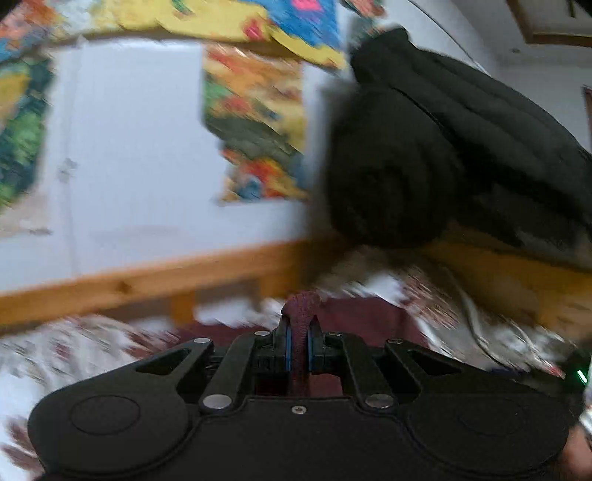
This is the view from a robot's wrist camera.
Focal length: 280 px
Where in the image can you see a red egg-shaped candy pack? I don't see the red egg-shaped candy pack anywhere in the frame.
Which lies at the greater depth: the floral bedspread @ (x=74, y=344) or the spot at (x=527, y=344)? The more distant is the spot at (x=527, y=344).
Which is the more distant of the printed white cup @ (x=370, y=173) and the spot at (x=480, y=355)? I don't see a printed white cup.
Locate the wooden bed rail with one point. (x=147, y=281)
